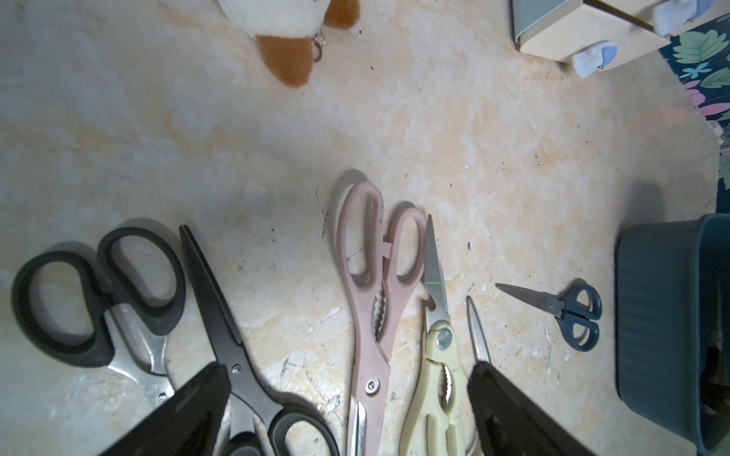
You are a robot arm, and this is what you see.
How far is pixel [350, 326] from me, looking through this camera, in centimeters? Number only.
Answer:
17.1
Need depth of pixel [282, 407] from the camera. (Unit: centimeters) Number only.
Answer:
14.6
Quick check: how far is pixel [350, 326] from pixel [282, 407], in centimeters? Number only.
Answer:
5.7
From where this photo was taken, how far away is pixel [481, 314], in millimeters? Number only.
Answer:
222
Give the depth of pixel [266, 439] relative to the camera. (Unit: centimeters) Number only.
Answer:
14.7
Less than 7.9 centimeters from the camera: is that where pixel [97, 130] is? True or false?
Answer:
false
